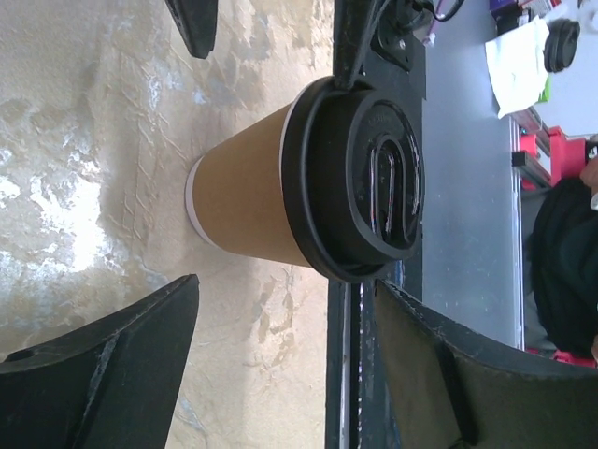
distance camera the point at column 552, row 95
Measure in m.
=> around 0.883 m
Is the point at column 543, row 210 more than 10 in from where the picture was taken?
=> yep
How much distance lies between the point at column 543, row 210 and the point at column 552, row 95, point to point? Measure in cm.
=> around 28.5 cm
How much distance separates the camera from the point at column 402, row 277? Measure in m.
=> around 0.362 m
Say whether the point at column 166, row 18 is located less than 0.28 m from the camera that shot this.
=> yep
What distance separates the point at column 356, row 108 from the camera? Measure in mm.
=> around 131 mm
